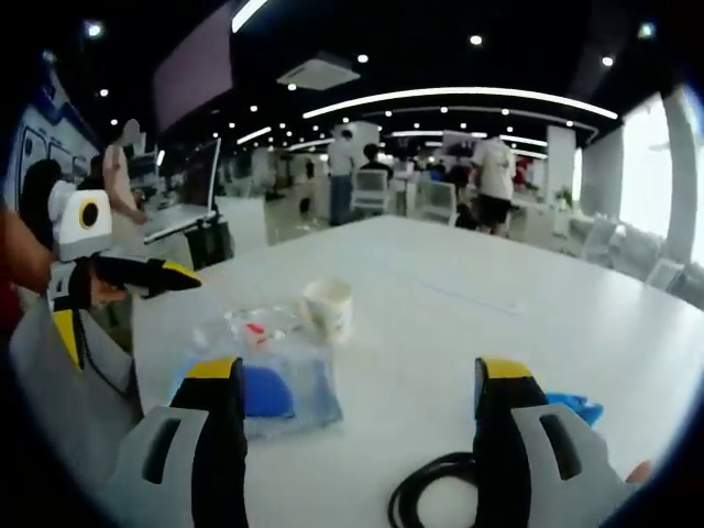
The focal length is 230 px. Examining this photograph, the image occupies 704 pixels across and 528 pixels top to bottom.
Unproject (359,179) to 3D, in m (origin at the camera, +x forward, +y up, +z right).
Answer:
(2.948, 1.047, 0.029)

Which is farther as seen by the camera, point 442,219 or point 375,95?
point 375,95

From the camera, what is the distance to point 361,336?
1.152 ft

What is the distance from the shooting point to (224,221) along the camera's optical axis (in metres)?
1.78

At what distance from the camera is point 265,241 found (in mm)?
2125

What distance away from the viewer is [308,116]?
4.66 m

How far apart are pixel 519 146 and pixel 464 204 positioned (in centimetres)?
368.4

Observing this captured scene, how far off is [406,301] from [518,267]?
417 millimetres

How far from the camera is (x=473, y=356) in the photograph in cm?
29.2

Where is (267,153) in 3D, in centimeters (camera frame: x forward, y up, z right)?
(468.4, 243.0, -204.0)

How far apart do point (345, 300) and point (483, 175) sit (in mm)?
2583

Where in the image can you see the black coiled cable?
(433,495)

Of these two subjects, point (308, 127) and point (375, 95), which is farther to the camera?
point (308, 127)

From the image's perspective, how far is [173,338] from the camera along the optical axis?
0.30m

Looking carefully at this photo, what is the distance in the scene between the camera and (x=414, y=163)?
3.33 meters

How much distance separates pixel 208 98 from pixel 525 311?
3.295 ft

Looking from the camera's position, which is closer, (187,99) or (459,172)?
(187,99)

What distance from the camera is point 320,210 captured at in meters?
4.84
